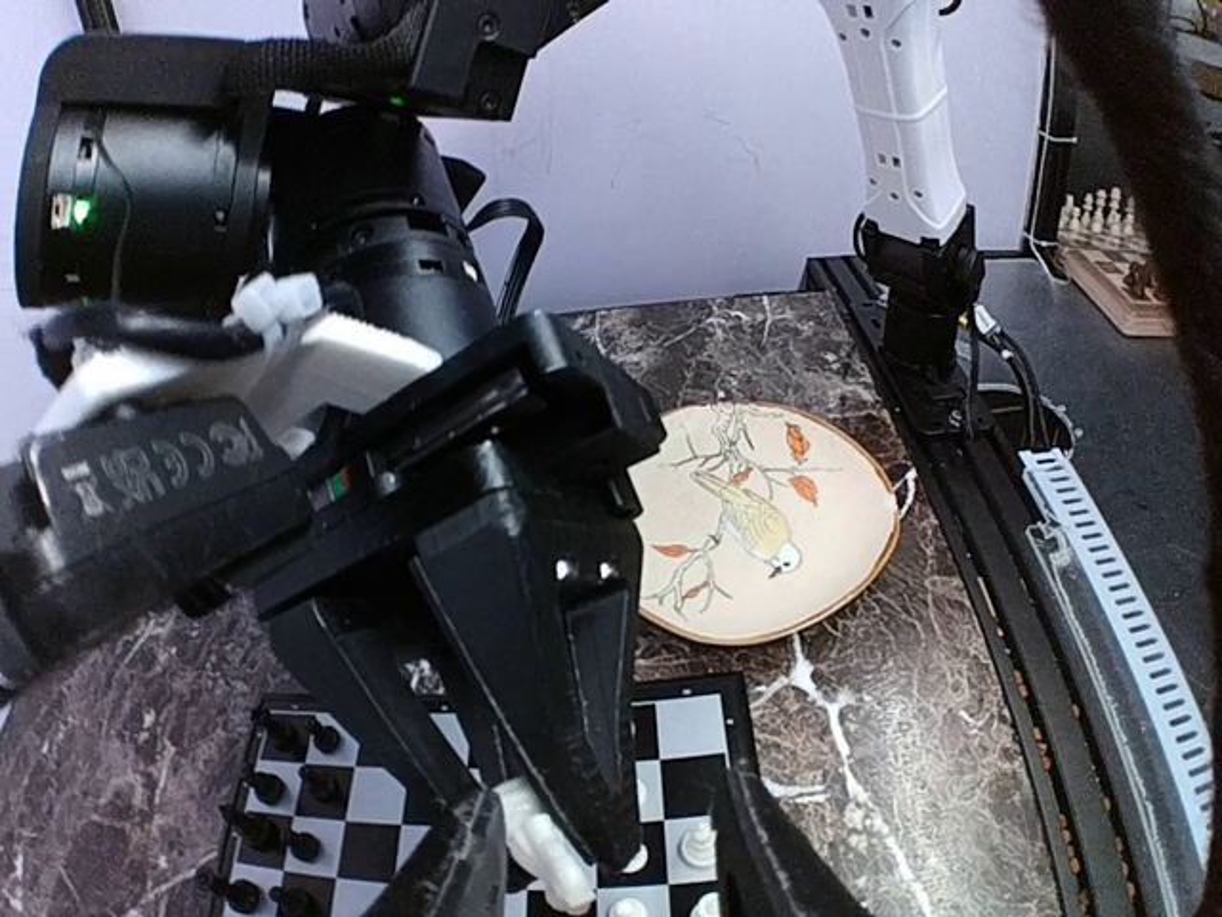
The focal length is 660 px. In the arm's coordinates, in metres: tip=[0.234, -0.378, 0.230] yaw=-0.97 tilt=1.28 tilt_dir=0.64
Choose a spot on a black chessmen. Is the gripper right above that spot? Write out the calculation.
Black chessmen: at (325, 734)
Spot straight below the gripper: (631, 854)
Gap right in the image ≈ -0.180 m
Gap up in the image ≈ 0.107 m
Image right, in the arm's axes = (cos(yaw), sin(yaw)) = (cos(-0.97), sin(-0.97)) = (0.565, -0.825)
Image up, in the arm's axes = (-sin(yaw), cos(yaw)) = (0.825, 0.565)
Move = gap right · image right + gap up · image up = -0.180 · (0.565, -0.825) + 0.107 · (0.825, 0.565) = (-0.013, 0.209) m
Goal = tip + move = (0.234, -0.378) + (-0.013, 0.209) = (0.221, -0.169) m
Length of the move = √((-0.013)² + 0.209²) = 0.209 m
Lined up (within 0.02 m)? 0.209 ≥ 0.02, so no
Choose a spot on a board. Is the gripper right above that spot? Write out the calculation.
Board: at (694, 721)
Spot straight below the gripper: (631, 854)
Gap right in the image ≈ 0.016 m
Gap up in the image ≈ 0.112 m
Image right, in the arm's axes = (cos(yaw), sin(yaw)) = (cos(-0.97), sin(-0.97)) = (0.565, -0.825)
Image up, in the arm's axes = (-sin(yaw), cos(yaw)) = (0.825, 0.565)
Move = gap right · image right + gap up · image up = 0.016 · (0.565, -0.825) + 0.112 · (0.825, 0.565) = (0.101, 0.050) m
Goal = tip + move = (0.234, -0.378) + (0.101, 0.050) = (0.335, -0.328) m
Length of the move = √(0.101² + 0.050²) = 0.113 m
Lined up (within 0.02 m)? 0.113 ≥ 0.02, so no
